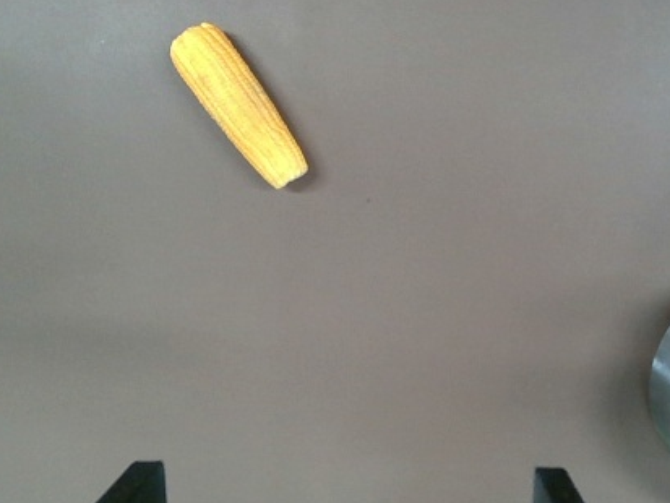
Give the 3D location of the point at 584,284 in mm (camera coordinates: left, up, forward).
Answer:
(-237, -32, 576)

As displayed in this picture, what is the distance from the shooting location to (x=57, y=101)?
1.993 feet

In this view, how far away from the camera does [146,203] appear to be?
61.6 centimetres

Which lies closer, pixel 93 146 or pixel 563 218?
pixel 563 218

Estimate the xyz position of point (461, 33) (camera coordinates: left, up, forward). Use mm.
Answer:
(-112, 193, 547)

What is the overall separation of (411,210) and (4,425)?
479mm

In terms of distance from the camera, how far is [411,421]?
24.62 inches

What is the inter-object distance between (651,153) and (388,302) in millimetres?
279

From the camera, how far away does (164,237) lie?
24.43 inches

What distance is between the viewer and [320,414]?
636mm

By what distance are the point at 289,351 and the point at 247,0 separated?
0.329 meters

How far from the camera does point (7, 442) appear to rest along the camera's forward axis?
0.687 meters

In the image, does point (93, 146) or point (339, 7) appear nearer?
point (339, 7)

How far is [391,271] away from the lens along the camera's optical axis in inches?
23.54

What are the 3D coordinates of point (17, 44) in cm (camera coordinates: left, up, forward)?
(28.9, 18.9, 60.2)

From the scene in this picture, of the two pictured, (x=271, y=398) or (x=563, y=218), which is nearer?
(x=563, y=218)

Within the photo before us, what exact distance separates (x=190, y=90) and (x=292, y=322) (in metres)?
0.237

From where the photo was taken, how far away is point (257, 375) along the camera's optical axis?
0.637 meters

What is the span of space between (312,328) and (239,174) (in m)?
0.163

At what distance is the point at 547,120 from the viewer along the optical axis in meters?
0.552

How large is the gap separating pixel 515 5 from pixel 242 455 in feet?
1.667
